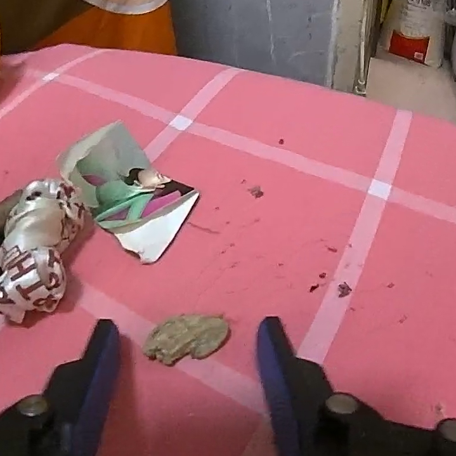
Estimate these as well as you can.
**A hand reaching in from which edge of the photo is more likely to knock the torn card at (143, 218), left or right?**
Left

**From which side should air be blown at the torn card at (143, 218) to move it away from the photo's middle, right or left?**
Right

**Which of the flat brown wad or the torn card at (143, 218) leaves more empty space between itself and the top of the image?**
The flat brown wad

